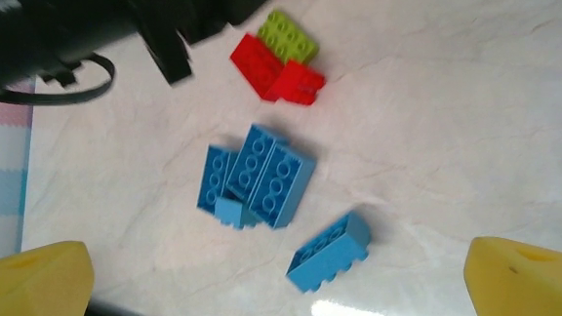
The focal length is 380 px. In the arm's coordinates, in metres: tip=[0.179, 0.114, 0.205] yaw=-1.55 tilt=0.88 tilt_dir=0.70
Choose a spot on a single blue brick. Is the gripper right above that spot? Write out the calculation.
Single blue brick: at (329, 252)
Where the gripper would land: (461, 212)
Gap right in the image ~ -0.081 m
Gap up in the image ~ -0.027 m
Image right, in the arm's axes = (cos(yaw), sin(yaw)) = (cos(-1.55), sin(-1.55)) = (0.021, -1.000)
Image up, in the arm's axes = (-sin(yaw), cos(yaw)) = (1.000, 0.021)
Move = gap right * image right + gap up * image up = -0.081 * (0.021, -1.000) + (-0.027) * (1.000, 0.021) = (-0.029, 0.080) m
Target = tip + move = (0.179, 0.114) + (-0.029, 0.080) = (0.150, 0.194) m
Length of the move = sqrt((-0.029)**2 + 0.080**2) = 0.085 m
Lined up (within 0.02 m)? 0.085 >= 0.02, so no
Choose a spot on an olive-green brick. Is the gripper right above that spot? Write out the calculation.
Olive-green brick: at (288, 35)
Where the gripper would land: (461, 212)
Gap right in the image ~ -0.125 m
Gap up in the image ~ 0.150 m
Image right, in the arm's axes = (cos(yaw), sin(yaw)) = (cos(-1.55), sin(-1.55)) = (0.021, -1.000)
Image up, in the arm's axes = (-sin(yaw), cos(yaw)) = (1.000, 0.021)
Move = gap right * image right + gap up * image up = -0.125 * (0.021, -1.000) + 0.150 * (1.000, 0.021) = (0.147, 0.128) m
Target = tip + move = (0.179, 0.114) + (0.147, 0.128) = (0.326, 0.242) m
Length of the move = sqrt(0.147**2 + 0.128**2) = 0.195 m
Lined up (within 0.02 m)? 0.195 >= 0.02, so no
